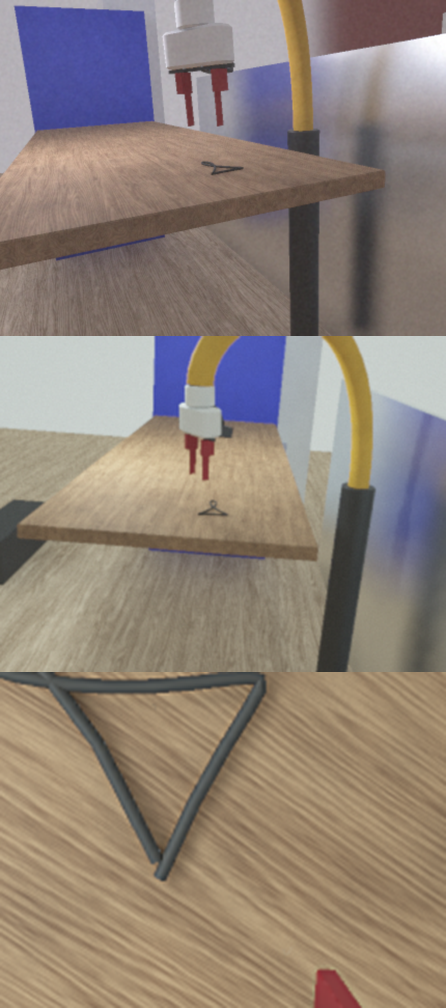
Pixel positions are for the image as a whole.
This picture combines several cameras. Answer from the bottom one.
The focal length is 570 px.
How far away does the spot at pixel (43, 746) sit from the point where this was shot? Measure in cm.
Looks like 15.9 cm.
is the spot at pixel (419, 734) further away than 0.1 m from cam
yes
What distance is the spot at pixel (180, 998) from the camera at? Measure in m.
Roughly 0.182 m from the viewpoint.
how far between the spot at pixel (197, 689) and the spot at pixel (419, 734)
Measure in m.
Looks like 0.067 m.
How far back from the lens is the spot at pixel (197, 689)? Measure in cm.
It's roughly 16.0 cm from the lens.
